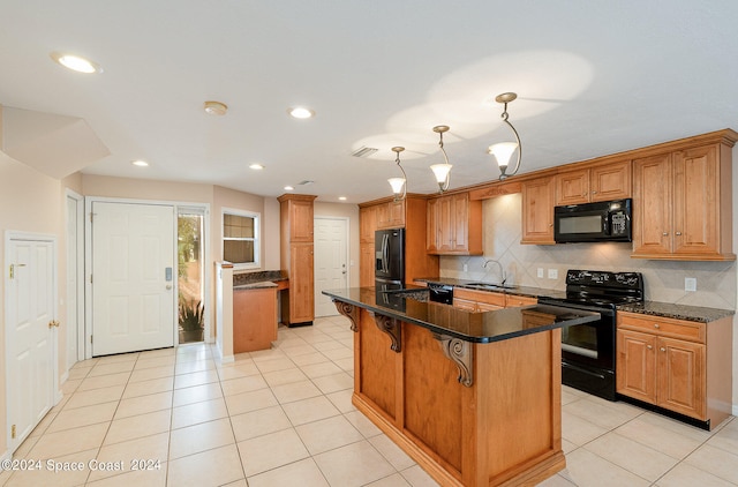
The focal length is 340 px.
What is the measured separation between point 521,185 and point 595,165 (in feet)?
2.97

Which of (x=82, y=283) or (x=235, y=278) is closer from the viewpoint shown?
(x=82, y=283)

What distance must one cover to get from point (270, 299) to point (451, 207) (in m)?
3.14

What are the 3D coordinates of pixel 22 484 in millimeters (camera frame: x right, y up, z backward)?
(-2154, -1495, -2084)

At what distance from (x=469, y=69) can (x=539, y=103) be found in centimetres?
69

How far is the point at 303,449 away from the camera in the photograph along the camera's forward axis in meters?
2.43

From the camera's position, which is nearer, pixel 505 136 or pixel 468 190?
pixel 505 136

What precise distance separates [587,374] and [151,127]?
4.50m

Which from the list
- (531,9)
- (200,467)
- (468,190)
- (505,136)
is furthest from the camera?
(468,190)

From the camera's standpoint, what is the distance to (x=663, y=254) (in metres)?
3.01

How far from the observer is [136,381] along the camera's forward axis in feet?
12.0

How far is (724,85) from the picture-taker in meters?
1.91

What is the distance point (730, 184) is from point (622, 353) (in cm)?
169

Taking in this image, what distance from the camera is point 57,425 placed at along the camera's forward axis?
2758 mm

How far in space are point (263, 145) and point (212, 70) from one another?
1.36 metres

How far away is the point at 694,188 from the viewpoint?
9.30 feet

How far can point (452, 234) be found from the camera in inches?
212

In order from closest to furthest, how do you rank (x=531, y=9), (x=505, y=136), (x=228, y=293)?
(x=531, y=9) → (x=505, y=136) → (x=228, y=293)

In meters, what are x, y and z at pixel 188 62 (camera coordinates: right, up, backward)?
(-0.92, 0.92, -1.71)

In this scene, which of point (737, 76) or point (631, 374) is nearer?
point (737, 76)

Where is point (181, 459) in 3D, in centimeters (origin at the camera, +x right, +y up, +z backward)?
(-130, -150, -232)

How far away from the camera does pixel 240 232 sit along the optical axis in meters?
5.96

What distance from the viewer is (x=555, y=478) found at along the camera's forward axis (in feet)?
6.93
